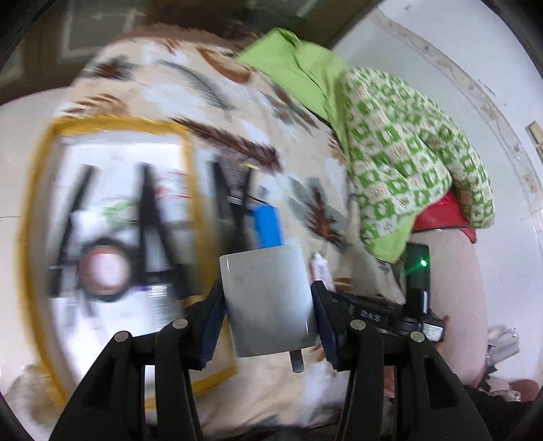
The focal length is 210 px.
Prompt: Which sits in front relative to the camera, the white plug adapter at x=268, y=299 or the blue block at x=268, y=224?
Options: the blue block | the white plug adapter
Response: the white plug adapter

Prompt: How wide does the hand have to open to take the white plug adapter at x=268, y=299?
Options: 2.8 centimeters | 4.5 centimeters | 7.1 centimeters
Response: 4.5 centimeters

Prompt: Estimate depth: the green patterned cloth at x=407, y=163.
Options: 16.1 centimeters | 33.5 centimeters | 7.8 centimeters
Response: 33.5 centimeters

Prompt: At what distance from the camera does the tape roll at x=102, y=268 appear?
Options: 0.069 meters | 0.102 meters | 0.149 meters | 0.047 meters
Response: 0.149 meters

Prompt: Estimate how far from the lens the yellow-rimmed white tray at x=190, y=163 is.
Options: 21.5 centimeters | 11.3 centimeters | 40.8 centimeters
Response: 21.5 centimeters

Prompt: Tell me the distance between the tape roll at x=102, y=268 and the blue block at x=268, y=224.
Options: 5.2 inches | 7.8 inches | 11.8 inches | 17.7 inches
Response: 7.8 inches

